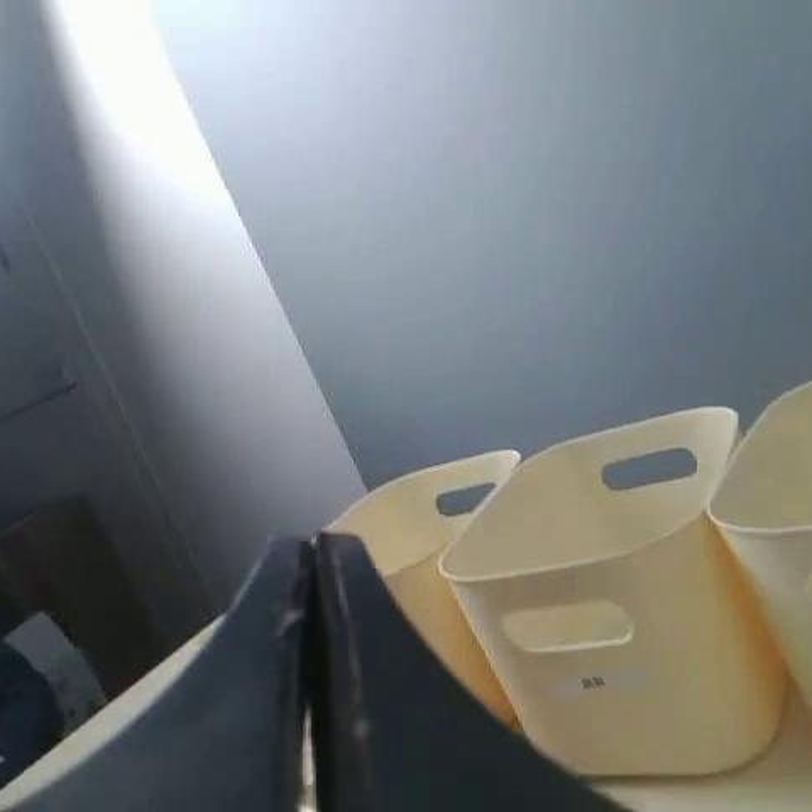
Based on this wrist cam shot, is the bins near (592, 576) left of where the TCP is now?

No.

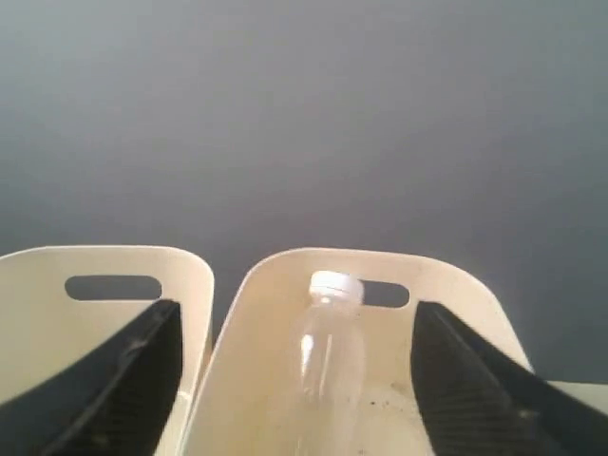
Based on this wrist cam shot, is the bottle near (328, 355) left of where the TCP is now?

No.

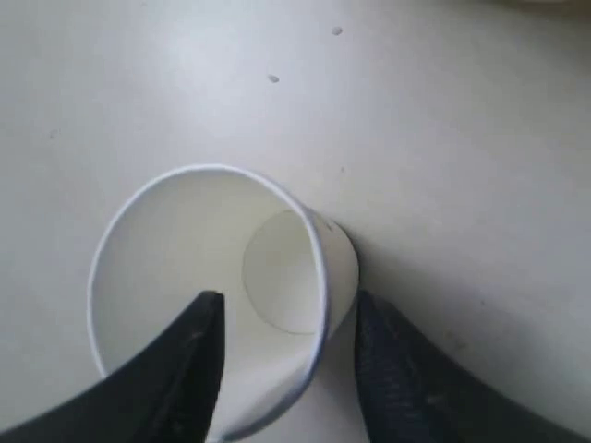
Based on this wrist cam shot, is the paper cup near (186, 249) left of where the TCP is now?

Yes.

